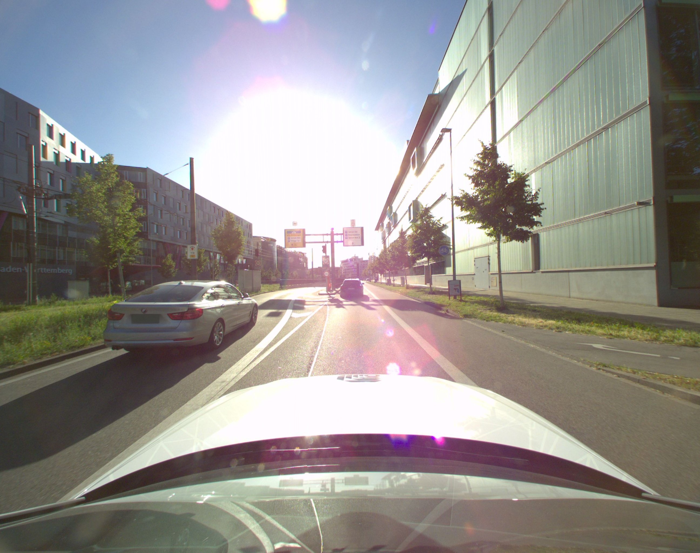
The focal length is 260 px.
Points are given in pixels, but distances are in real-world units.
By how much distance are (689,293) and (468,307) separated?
7.48 metres

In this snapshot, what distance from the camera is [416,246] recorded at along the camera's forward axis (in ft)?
64.9

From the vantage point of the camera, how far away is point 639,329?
6.31m

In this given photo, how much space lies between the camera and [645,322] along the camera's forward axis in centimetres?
672

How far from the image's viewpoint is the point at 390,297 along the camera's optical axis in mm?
19283

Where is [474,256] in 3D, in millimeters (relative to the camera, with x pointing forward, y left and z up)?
(23842, -10857, 1678)

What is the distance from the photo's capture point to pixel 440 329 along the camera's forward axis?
7.69 meters

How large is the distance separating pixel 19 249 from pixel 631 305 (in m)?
65.4

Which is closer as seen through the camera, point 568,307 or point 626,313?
point 626,313

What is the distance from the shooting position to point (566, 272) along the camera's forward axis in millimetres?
13432

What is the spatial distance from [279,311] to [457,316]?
7.54 metres

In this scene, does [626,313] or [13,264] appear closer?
[626,313]

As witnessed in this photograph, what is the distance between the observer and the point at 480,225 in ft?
32.0

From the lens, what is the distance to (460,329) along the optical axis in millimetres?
7618

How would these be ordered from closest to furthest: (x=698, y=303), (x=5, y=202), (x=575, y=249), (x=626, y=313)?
(x=626, y=313) < (x=698, y=303) < (x=575, y=249) < (x=5, y=202)

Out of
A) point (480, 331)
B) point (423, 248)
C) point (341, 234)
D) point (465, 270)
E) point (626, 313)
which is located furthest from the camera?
point (341, 234)

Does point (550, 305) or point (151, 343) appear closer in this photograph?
point (151, 343)

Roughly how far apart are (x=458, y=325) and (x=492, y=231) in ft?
14.6

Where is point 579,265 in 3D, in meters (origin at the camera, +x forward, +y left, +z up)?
(12.67, -10.85, 0.43)

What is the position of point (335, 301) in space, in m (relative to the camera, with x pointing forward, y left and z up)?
(16.70, 1.27, -1.67)

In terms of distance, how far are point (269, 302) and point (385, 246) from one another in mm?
35895

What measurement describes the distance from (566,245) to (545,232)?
5.47 feet

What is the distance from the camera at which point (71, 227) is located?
145 feet
